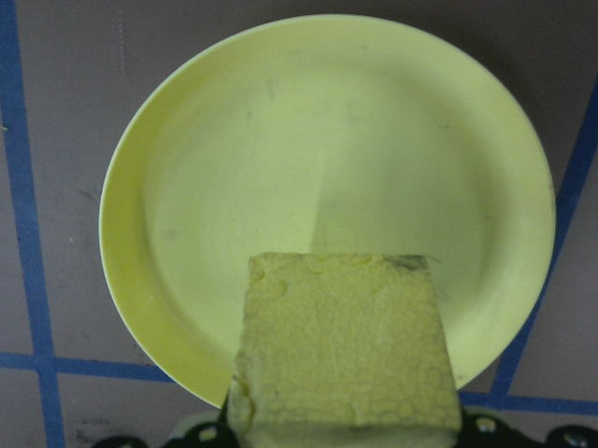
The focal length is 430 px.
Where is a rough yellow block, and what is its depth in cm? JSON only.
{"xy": [343, 345], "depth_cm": 13.0}
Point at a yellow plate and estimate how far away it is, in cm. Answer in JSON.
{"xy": [327, 158], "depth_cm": 18.0}
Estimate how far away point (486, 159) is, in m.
0.177
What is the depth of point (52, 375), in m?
0.221
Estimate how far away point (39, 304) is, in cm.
20.5
